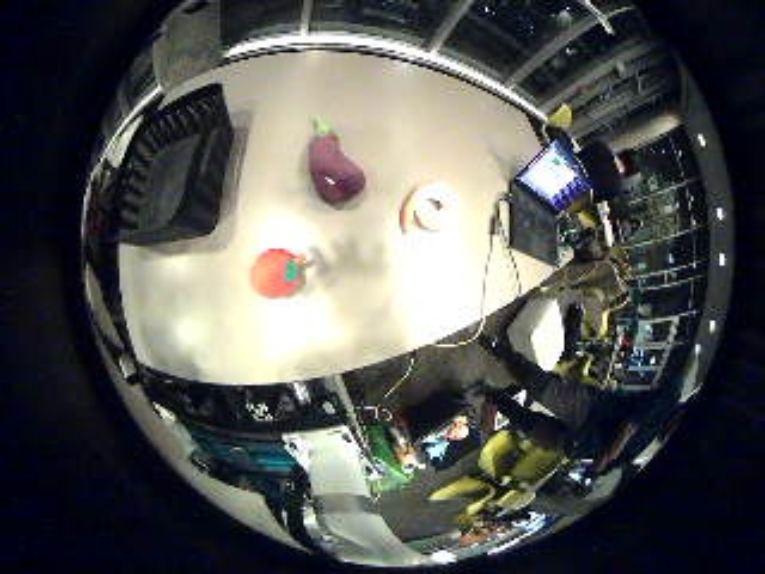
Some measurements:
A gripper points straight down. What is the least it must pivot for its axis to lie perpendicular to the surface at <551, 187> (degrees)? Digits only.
69
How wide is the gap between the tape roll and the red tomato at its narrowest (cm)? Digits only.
21
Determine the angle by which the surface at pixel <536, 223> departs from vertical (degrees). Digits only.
89
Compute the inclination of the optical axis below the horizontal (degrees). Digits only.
75
